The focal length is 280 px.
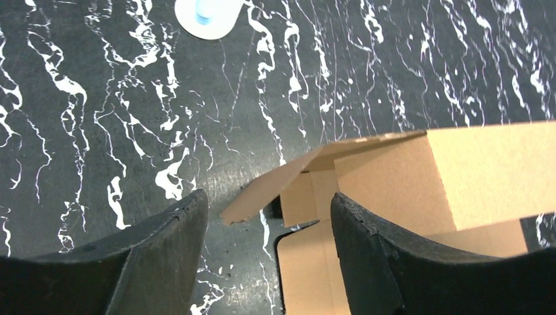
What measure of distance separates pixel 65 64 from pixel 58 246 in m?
0.180

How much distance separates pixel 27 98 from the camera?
272mm

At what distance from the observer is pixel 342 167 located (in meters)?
0.194

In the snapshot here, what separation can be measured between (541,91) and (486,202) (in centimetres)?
47.7

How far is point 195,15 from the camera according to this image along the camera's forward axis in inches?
12.83

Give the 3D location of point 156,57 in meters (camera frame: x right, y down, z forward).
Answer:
(-0.129, -0.114, 0.312)

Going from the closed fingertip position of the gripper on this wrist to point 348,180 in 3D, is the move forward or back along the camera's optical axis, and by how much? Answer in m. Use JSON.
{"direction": "forward", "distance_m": 0.043}

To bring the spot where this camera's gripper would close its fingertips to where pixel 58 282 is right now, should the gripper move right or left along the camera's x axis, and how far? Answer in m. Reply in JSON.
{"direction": "left", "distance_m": 0.035}

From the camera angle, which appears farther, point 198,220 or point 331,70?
point 331,70

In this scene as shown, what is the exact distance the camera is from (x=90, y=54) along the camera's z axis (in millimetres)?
295

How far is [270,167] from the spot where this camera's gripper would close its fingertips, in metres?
0.177

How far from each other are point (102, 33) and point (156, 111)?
4.06 inches

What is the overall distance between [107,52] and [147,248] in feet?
0.977

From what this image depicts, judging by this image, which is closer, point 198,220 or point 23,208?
point 198,220

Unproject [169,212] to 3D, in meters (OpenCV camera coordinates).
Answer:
(-0.039, 0.020, 0.107)

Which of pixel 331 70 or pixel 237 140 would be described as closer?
pixel 237 140

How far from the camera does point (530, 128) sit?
0.186m

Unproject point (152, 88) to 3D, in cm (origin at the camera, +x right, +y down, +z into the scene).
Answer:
(-13.0, -7.7, 30.5)

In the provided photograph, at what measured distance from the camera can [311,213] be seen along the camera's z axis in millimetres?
328

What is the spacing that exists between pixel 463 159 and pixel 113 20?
13.97 inches

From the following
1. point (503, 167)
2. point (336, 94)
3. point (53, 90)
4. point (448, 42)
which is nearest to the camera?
point (503, 167)

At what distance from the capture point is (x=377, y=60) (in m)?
0.394

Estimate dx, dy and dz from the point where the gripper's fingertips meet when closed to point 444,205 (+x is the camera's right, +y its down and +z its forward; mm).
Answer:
(98, 8, 7)

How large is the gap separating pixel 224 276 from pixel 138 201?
116 millimetres

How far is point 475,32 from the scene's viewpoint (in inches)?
18.01

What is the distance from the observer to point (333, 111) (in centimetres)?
36.1

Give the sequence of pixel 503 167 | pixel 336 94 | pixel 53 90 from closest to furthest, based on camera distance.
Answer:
pixel 503 167
pixel 53 90
pixel 336 94
